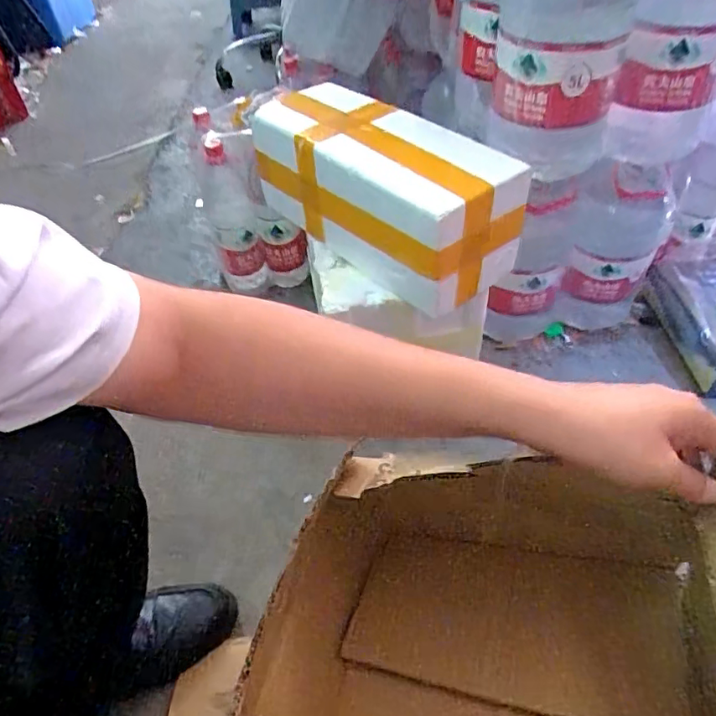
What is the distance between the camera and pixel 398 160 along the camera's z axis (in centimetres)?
70.2

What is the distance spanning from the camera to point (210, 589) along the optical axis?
2.222ft

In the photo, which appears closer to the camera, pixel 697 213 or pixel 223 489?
pixel 223 489

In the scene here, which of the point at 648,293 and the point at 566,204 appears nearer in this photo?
the point at 566,204

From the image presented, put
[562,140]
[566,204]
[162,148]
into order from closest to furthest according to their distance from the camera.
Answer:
[562,140]
[566,204]
[162,148]

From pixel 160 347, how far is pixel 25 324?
9.1 cm

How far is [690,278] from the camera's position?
97.1 cm

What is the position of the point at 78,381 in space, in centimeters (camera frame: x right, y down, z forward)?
(-14.0, 1.2, 26.6)

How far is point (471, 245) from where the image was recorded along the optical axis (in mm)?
682

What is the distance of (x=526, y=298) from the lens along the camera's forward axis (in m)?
0.913

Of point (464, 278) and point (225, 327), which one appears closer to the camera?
point (225, 327)

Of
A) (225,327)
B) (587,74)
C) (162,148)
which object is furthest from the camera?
(162,148)

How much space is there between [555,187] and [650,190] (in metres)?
0.147

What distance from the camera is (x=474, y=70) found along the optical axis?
843mm

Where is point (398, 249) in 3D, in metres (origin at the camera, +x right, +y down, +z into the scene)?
(0.056, -0.148, 0.727)

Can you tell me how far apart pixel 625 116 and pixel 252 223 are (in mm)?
676

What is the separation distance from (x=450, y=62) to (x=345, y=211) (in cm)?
59.2

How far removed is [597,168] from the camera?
77.0cm

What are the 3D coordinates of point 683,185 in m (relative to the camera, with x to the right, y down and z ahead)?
(0.574, -0.304, 0.939)

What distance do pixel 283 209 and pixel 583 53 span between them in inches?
19.52

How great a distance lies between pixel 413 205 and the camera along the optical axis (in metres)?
0.623

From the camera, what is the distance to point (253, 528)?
2.515ft

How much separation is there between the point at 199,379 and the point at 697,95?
73.7cm
